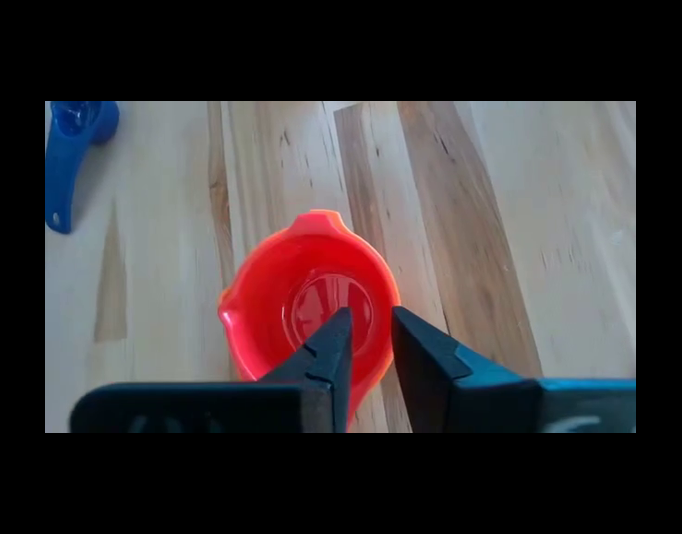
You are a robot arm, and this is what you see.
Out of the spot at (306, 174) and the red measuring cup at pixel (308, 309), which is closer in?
the red measuring cup at pixel (308, 309)
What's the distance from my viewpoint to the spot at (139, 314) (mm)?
223 mm
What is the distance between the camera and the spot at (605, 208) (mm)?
164 mm
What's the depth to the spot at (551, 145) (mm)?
176 mm
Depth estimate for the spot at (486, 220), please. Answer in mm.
178 mm
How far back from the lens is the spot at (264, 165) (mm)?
219 mm
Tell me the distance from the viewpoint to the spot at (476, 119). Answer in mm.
189 mm
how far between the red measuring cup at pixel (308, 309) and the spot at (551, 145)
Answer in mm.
174 mm
